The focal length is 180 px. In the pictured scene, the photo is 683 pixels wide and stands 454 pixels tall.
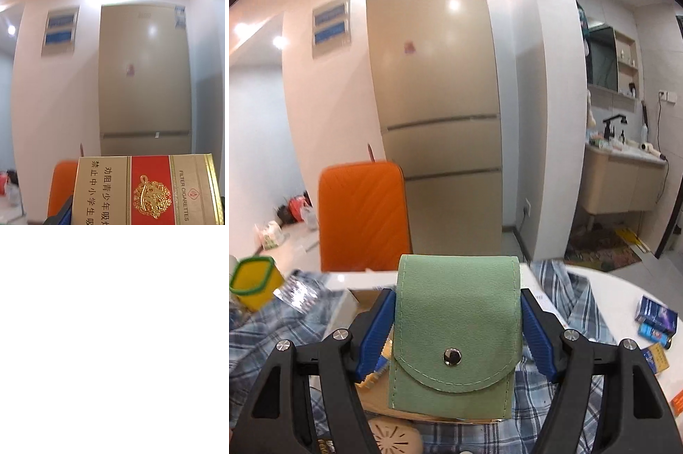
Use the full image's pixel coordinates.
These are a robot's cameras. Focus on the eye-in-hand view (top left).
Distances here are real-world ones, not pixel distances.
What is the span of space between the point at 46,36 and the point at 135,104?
3.922 feet

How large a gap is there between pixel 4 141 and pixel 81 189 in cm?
347.8

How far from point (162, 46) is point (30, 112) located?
4.064ft

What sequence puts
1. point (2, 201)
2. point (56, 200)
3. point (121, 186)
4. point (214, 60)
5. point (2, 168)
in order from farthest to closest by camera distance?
point (2, 168), point (2, 201), point (214, 60), point (56, 200), point (121, 186)

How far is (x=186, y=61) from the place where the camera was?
0.99 metres

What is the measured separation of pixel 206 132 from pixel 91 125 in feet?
3.07

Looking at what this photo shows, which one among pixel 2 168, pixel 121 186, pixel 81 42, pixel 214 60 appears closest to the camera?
pixel 121 186

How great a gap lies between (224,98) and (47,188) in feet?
5.47

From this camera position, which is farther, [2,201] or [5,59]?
[5,59]

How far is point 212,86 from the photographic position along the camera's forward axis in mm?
1189

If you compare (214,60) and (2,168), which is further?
(2,168)

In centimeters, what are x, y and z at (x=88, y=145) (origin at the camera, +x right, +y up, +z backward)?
(-20.5, -27.3, -152.7)

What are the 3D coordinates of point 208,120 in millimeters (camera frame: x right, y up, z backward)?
(724, -43, -1256)

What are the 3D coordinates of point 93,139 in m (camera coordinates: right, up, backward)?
(-0.162, -0.220, -1.527)

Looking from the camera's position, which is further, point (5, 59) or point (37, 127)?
point (5, 59)

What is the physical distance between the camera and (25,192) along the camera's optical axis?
156.2 centimetres

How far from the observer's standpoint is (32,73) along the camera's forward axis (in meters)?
1.57

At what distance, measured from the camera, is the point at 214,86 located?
1.17 metres

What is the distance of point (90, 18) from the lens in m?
1.55

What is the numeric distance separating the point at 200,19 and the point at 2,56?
3248mm

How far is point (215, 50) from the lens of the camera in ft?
3.68

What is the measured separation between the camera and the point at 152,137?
3.216 ft

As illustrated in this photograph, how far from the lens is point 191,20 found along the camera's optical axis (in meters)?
1.50
